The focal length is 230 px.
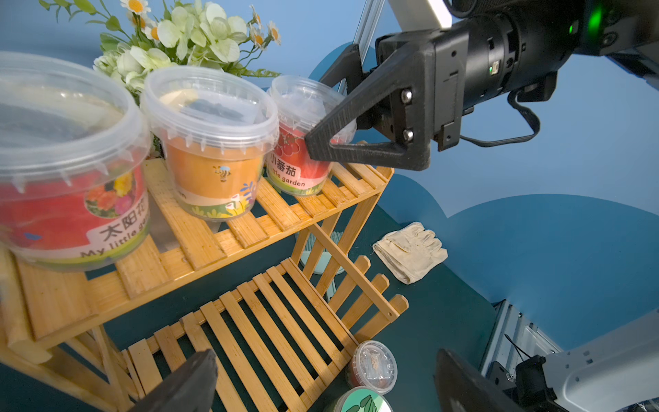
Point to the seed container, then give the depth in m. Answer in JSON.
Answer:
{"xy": [292, 171], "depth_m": 0.180}

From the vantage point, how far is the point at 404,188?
0.69 metres

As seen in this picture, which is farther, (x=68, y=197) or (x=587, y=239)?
(x=587, y=239)

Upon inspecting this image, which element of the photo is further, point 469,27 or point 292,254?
point 292,254

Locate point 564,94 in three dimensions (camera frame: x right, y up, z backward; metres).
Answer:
(0.444, 0.226, -0.430)

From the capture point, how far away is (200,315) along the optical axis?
354mm

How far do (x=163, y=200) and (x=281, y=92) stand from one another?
0.11m

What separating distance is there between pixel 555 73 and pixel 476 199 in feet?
1.60

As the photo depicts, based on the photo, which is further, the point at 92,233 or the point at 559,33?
the point at 559,33

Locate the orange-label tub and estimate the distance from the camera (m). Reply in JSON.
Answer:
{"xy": [214, 171], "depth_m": 0.125}

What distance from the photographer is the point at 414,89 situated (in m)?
0.14

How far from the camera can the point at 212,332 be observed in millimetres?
353

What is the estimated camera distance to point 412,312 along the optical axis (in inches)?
19.65

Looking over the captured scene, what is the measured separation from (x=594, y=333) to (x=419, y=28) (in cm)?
74.8

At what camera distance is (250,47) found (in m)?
0.28

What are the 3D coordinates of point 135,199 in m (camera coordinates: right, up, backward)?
(-0.091, 0.011, -0.111)

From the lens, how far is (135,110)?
0.317 ft

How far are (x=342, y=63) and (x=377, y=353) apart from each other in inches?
14.17

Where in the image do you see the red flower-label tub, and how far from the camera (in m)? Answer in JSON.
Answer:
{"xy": [67, 206], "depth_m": 0.086}

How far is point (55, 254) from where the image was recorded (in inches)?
3.91
